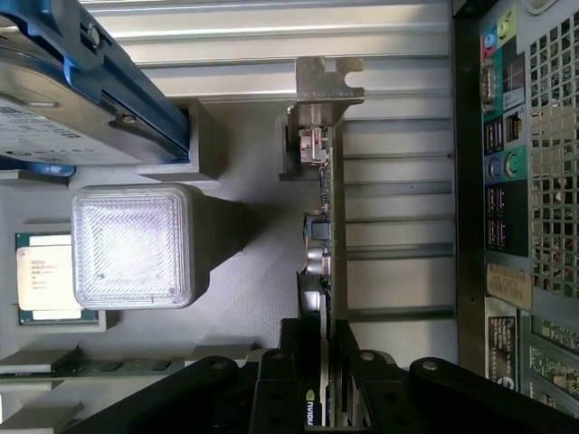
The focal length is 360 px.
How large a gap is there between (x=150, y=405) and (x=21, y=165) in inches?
6.57

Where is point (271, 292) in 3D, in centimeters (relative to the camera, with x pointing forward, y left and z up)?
(21.9, 1.1, -4.4)

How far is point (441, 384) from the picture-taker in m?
0.100

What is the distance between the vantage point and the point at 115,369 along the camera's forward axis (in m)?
0.210

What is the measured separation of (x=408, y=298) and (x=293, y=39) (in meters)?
0.177

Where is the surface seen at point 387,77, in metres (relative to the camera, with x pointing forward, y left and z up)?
(0.220, -0.060, 0.089)

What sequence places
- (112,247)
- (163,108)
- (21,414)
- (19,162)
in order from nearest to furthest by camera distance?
1. (112,247)
2. (163,108)
3. (19,162)
4. (21,414)

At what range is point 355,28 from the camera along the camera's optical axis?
21.9cm

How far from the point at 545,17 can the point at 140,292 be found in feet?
0.617

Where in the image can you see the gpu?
[336, 226]

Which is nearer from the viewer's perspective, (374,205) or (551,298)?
(551,298)

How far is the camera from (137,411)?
8.5cm

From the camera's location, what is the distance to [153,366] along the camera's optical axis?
0.697ft

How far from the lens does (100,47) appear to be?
9.7 cm

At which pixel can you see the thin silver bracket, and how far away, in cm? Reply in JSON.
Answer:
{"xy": [327, 80], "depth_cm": 13.7}

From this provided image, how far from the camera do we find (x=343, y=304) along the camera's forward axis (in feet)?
0.725

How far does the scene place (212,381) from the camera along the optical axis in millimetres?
98

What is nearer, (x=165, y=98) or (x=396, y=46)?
(x=165, y=98)

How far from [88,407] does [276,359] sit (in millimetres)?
176
